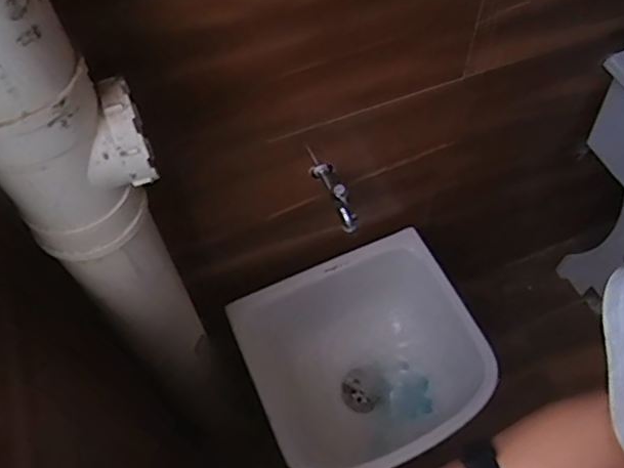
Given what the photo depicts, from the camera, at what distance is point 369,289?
115.5 centimetres

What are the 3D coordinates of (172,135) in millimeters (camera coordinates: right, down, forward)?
(-173, -124, 722)

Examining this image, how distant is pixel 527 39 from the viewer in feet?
2.857

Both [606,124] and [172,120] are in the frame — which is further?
[606,124]

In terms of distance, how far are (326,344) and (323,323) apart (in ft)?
0.170

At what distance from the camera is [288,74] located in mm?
759

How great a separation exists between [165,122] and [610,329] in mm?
528

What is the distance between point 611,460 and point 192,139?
573 mm

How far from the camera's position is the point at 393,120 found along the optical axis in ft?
3.102

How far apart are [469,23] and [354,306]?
60.9cm

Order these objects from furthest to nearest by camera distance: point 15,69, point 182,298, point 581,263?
point 581,263, point 182,298, point 15,69

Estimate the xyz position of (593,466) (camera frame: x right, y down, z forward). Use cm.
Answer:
(20.0, 16.3, 41.2)

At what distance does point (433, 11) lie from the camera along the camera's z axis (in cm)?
74.0

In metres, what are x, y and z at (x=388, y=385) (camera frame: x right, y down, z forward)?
(0.159, 0.309, 1.205)

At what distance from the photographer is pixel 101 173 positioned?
0.524 meters

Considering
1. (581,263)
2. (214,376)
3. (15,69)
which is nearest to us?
(15,69)

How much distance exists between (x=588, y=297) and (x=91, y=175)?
58.56 inches

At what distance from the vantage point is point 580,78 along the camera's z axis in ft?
3.311

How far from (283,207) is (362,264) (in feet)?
0.802

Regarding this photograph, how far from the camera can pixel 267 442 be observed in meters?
0.975

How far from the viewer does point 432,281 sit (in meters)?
1.117

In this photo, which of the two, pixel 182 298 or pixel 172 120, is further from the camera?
pixel 182 298

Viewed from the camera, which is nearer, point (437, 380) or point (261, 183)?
point (261, 183)
